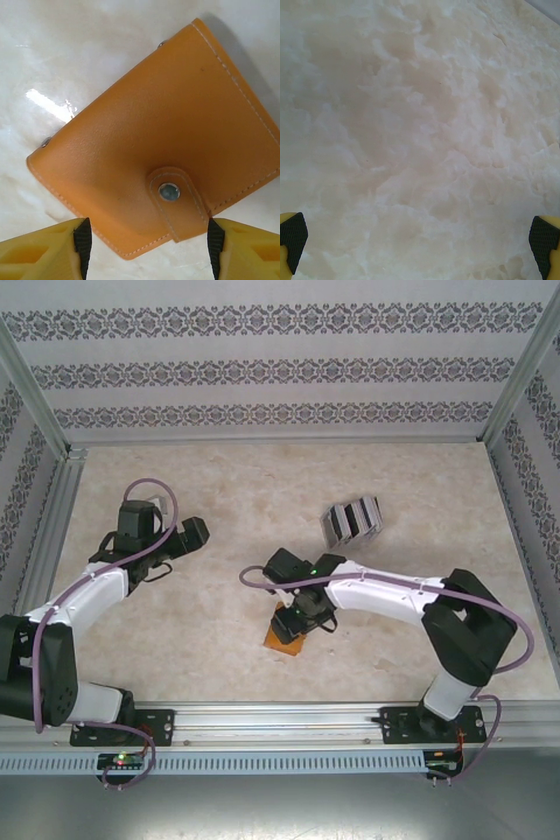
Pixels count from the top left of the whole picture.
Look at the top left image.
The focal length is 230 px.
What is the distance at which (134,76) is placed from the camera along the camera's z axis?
0.308 ft

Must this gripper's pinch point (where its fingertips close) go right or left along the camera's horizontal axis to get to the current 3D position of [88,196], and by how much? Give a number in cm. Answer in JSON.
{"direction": "left", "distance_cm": 2.9}

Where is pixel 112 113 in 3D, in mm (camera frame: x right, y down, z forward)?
(-12, -11, 98)

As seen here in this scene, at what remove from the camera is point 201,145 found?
0.317 ft

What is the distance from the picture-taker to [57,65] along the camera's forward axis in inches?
4.41

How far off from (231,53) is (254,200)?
0.241ft

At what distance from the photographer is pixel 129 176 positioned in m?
0.107

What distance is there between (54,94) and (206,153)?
0.079 meters

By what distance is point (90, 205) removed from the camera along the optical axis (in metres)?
0.116

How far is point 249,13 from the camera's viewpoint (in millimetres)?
92

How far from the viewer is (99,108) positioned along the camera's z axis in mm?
100

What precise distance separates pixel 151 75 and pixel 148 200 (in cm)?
5.7

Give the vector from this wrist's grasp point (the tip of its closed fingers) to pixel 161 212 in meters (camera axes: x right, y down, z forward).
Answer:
(0.006, -0.002, 0.015)

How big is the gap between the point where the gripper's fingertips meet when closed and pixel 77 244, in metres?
0.029

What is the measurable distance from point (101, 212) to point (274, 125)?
0.089 meters

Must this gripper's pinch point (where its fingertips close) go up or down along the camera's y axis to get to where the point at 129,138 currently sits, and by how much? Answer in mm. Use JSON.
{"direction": "up", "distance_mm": 37}

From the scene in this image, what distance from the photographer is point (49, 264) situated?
60 millimetres

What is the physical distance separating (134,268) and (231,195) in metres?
0.081

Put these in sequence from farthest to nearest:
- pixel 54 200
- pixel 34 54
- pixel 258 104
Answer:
pixel 54 200 > pixel 34 54 > pixel 258 104

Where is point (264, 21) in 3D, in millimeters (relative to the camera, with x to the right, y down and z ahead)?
(51, -48, 91)

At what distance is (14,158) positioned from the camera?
0.433ft

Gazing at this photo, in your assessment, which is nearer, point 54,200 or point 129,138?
point 129,138

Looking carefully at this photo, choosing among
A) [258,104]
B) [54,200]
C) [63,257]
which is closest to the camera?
[63,257]

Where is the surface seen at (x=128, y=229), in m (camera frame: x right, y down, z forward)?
(-0.006, 0.046, 0.117)

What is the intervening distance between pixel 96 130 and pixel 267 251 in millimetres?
78

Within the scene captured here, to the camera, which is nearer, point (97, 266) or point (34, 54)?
point (34, 54)

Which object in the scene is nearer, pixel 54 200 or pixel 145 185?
pixel 145 185
